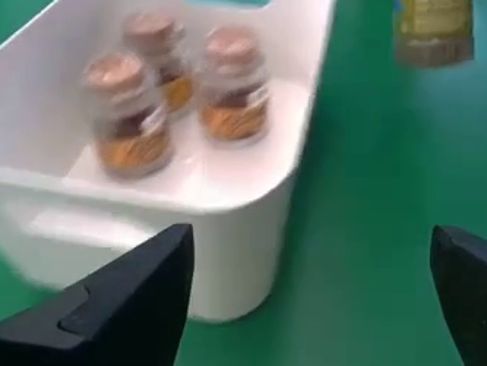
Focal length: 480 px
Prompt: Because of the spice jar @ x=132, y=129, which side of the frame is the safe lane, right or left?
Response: Right.

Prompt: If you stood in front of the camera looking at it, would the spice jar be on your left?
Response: No.

